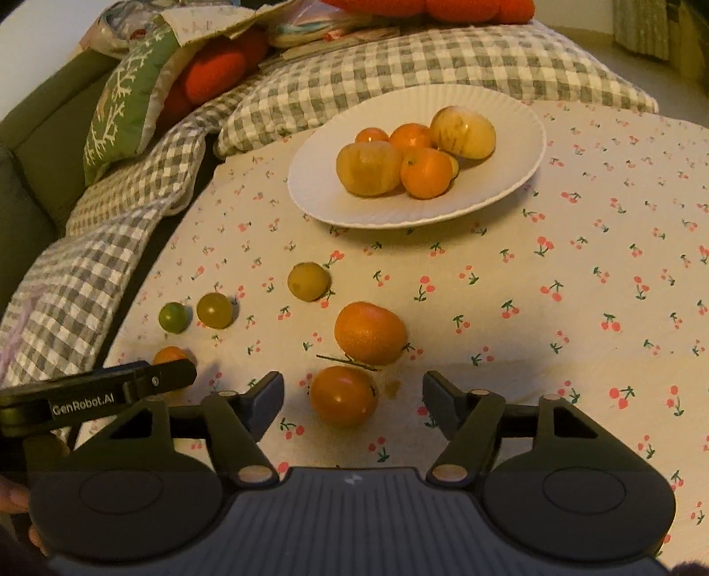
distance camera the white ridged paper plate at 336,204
Roughly 23.5 cm.

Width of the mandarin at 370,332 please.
Maybe 4.0 cm.

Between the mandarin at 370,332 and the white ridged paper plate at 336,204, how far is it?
I'd say 11.2 cm.

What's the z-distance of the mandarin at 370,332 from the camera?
The camera is 16.8 cm from the mandarin at 370,332.

